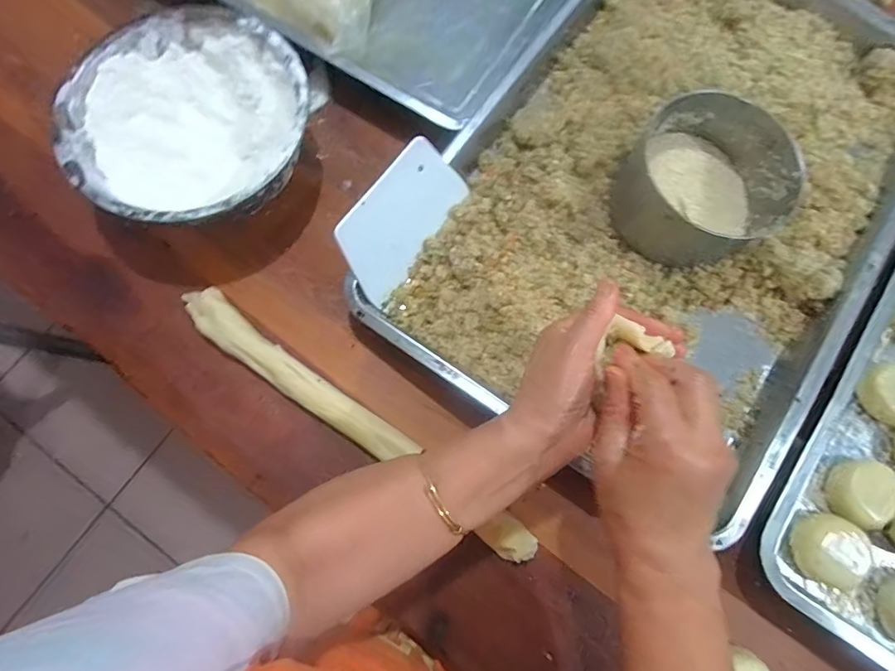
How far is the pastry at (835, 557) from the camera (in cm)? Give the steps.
Opposite edges: (790, 533), (872, 567)
Physical size ≈ 7.5 cm
Size in pixels = √((872 − 790)² + (567 − 533)²) = 89 px
Focal length ≈ 470 px
Depth = focal length × physical size ÷ size in pixels = 470 × 7.5 ÷ 89 = 39.6 cm
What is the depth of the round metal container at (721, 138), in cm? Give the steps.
Opposite edges: (613, 179), (805, 179)
Physical size ≈ 18.0 cm
Size in pixels = 805 − 613 = 192 px
Depth = focal length × physical size ÷ size in pixels = 470 × 18.0 ÷ 192 = 44.1 cm
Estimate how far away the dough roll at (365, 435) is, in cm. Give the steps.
Opposite edges: (186, 294), (531, 558)
Physical size ≈ 39.0 cm
Size in pixels = √((531 − 186)² + (558 − 294)²) = 434 px
Depth = focal length × physical size ÷ size in pixels = 470 × 39.0 ÷ 434 = 42.2 cm
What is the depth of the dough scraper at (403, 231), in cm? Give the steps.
Opposite edges: (451, 167), (355, 277)
Physical size ≈ 13.7 cm
Size in pixels = √((451 − 355)² + (277 − 167)²) = 146 px
Depth = focal length × physical size ÷ size in pixels = 470 × 13.7 ÷ 146 = 44.1 cm
